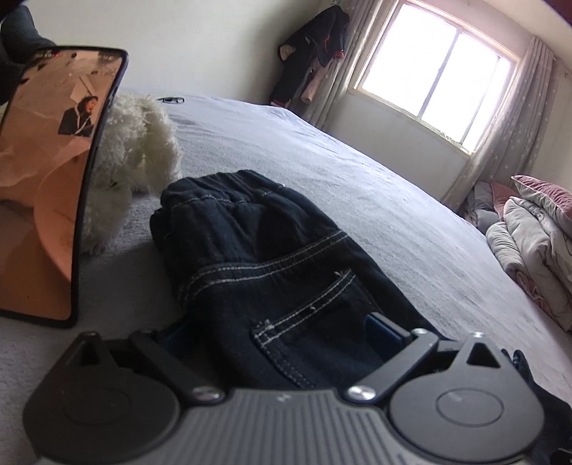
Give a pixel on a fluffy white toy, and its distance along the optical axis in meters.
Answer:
(136, 150), 0.143 meters

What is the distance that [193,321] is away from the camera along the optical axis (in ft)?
0.39

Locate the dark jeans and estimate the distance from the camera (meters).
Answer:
(265, 258), 0.167 meters

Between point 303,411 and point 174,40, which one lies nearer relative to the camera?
point 303,411

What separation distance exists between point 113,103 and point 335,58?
2.47 meters

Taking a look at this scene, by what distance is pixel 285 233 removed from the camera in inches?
7.23

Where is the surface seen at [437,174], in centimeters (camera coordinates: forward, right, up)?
(210.2, 141.9, 71.6)

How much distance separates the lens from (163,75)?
4.129 ft

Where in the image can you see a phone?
(54,179)

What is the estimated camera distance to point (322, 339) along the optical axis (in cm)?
15.3

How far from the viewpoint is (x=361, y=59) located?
198.0 centimetres

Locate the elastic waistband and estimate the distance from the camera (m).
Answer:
[222, 190], 0.172 m

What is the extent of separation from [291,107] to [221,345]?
8.363 ft

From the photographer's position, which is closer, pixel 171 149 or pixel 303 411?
pixel 303 411

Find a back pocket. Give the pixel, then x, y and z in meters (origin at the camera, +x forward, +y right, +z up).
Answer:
[315, 308], at (0.165, 0.019, -0.035)

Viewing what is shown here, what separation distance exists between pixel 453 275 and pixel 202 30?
1.87 m

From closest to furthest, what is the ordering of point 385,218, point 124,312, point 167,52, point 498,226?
point 124,312, point 385,218, point 498,226, point 167,52

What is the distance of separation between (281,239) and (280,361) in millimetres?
85

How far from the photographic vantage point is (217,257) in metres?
0.13

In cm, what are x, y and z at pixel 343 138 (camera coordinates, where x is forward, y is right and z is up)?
(236.0, 56.5, 108.9)

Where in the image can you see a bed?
(375, 215)

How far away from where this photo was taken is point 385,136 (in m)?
2.20

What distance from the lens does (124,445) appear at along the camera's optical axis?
3.8 cm
